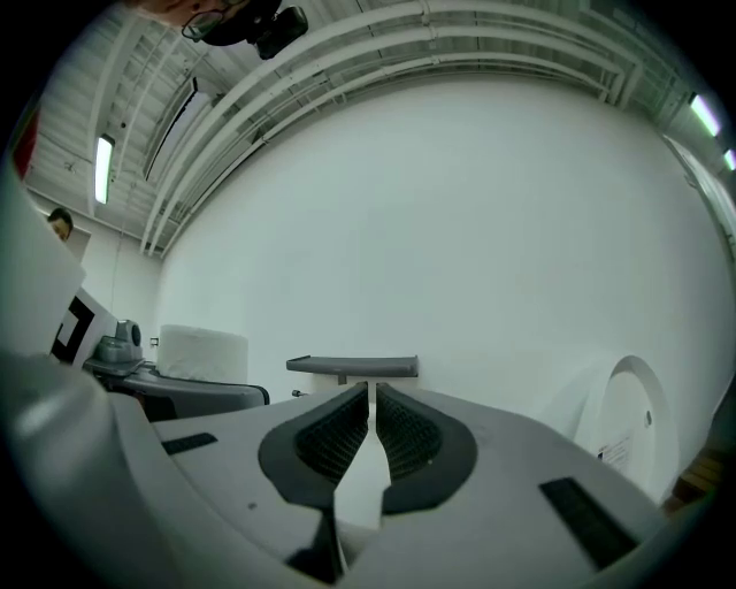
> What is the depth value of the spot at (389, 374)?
Looks like 0.298m.
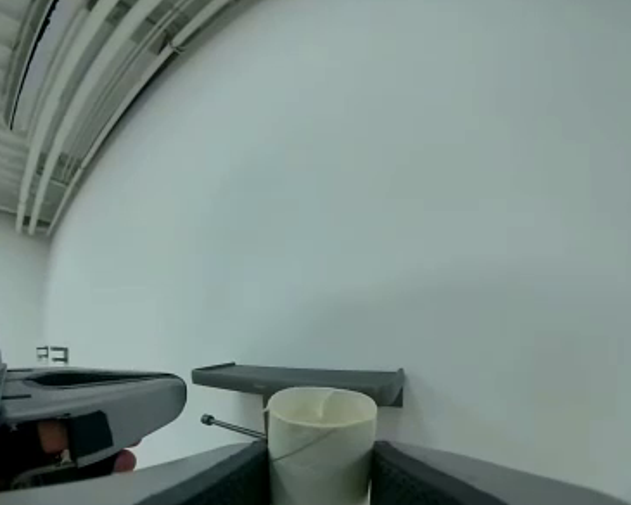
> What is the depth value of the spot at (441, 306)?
Looks like 0.279m.
